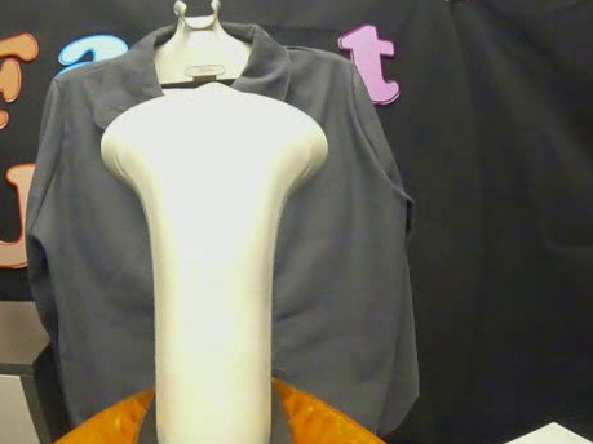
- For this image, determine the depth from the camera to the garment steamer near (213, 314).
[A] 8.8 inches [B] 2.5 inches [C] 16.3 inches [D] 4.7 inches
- D
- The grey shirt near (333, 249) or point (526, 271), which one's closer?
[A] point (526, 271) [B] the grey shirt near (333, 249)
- B
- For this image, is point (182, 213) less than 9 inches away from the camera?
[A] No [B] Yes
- B
